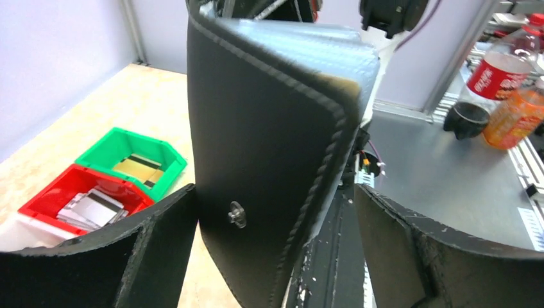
From where the picture was taken, the spot at 33,237 is about 49.3cm away.
Looking through the camera, the spot at 485,60 is about 67.2cm away.
The direct distance between the spot at 469,101 and the spot at 33,237 works out to 105.1cm.
The spot at 42,112 and the spot at 301,19 differ in depth, and the closer of them is the spot at 301,19.
Along the camera's viewing axis, the spot at 403,68 is 82.3cm out.
In the depth comparison of the spot at 469,101 and the spot at 35,217, the closer one is the spot at 35,217.
